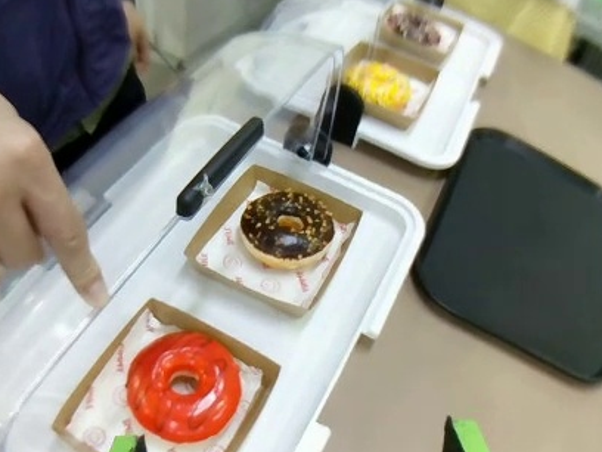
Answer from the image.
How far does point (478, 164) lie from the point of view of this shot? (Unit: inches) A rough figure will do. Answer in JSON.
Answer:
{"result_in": 27}
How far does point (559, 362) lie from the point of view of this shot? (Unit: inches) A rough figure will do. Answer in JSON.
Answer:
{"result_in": 20}
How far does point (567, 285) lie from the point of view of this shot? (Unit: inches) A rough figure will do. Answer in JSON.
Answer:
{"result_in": 23}
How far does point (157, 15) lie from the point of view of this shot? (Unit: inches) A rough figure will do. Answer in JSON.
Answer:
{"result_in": 56}
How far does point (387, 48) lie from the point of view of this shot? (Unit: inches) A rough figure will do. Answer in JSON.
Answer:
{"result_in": 33}
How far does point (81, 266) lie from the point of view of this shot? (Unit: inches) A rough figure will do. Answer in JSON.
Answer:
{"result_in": 10}
